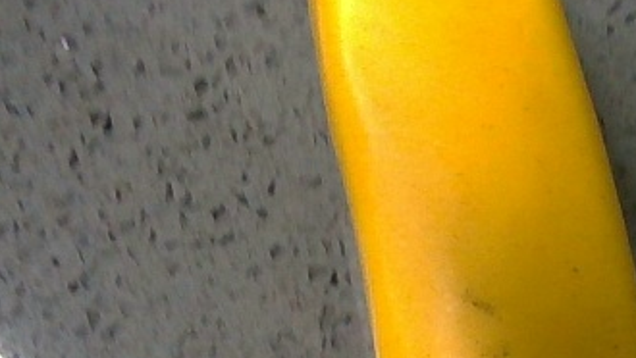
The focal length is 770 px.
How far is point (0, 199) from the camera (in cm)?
11.7
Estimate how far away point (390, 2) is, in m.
0.08
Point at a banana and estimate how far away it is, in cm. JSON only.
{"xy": [490, 274], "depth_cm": 7.9}
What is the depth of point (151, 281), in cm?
11.7
